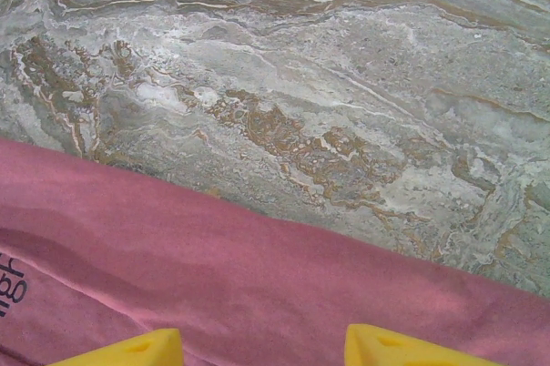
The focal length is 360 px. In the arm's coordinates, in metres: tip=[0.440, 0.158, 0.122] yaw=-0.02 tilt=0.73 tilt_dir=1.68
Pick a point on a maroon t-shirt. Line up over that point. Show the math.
Maroon t-shirt: pixel (268, 272)
Spot straight below the gripper: (284, 327)
Gap right in the picture ≈ -0.009 m
Gap up in the picture ≈ 0.029 m
Picture right, in the arm's axes = (cos(yaw), sin(yaw)) = (cos(-0.02), sin(-0.02)) = (1.000, -0.020)
Picture up, in the arm's axes = (-sin(yaw), cos(yaw)) = (0.020, 1.000)
Move = gap right · picture right + gap up · picture up = -0.009 · (1.000, -0.020) + 0.029 · (0.020, 1.000) = (-0.008, 0.029) m
New position = tip + move = (0.440, 0.158) + (-0.008, 0.029) = (0.432, 0.187) m
Distance to move = √((-0.008)² + 0.029²) = 0.030 m
Lined up before moving (within 0.02 m)? 0.030 ≥ 0.02, so no
